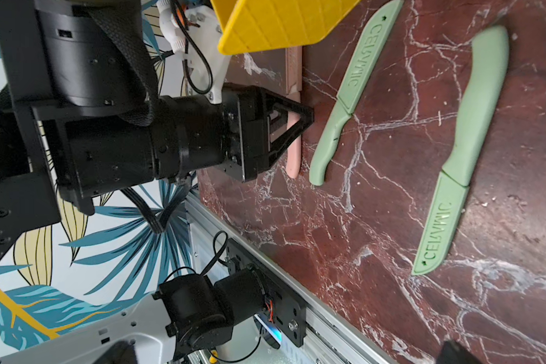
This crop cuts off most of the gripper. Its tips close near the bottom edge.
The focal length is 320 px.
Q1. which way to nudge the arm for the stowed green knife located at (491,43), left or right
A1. Right for the stowed green knife located at (491,43).

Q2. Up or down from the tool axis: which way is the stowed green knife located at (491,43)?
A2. Move the gripper up.

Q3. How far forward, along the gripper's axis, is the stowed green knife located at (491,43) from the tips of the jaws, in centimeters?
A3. Around 12.5 centimeters to go.

